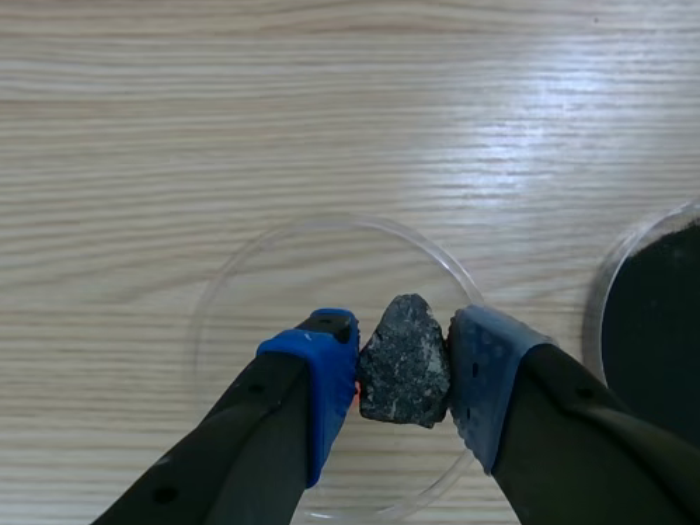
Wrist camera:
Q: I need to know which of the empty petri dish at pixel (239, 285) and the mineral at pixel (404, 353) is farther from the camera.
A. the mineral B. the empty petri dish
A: B
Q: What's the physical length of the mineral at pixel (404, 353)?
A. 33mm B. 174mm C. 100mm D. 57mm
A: A
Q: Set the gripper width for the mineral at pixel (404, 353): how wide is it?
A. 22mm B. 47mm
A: A
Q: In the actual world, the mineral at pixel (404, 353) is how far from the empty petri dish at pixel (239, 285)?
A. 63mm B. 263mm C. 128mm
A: A
